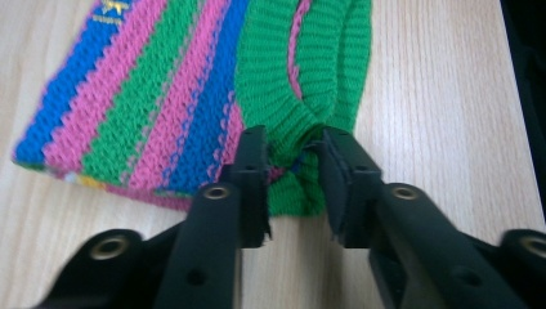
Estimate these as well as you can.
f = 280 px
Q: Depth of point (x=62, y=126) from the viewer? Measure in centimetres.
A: ~11.7 centimetres
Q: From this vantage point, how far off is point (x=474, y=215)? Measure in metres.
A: ~0.102 metres
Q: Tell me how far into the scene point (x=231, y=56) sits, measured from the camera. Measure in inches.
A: ~4.9 inches
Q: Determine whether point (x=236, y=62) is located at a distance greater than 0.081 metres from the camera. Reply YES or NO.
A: YES
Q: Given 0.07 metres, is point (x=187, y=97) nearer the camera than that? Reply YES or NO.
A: NO
